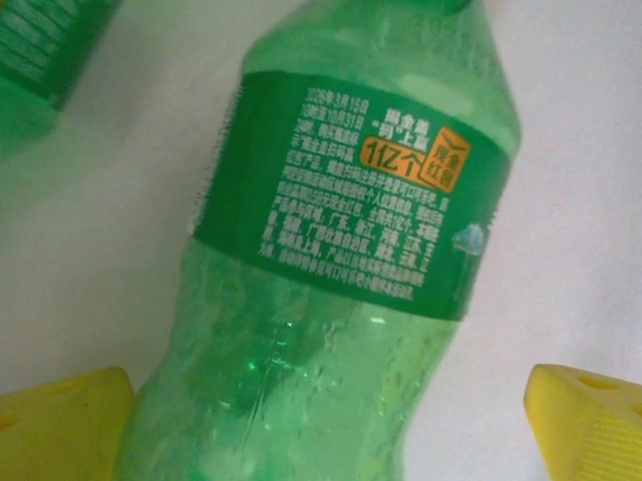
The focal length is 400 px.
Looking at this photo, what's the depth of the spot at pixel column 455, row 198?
6.4 cm
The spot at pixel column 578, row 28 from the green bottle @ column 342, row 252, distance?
13.7 cm
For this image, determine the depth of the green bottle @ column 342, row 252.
6.0 cm
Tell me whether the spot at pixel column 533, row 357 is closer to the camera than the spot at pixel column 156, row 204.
no
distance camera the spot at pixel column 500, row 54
12.8 cm
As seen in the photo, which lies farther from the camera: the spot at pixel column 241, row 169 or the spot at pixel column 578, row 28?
the spot at pixel column 578, row 28
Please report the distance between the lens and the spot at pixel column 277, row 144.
6.1 cm
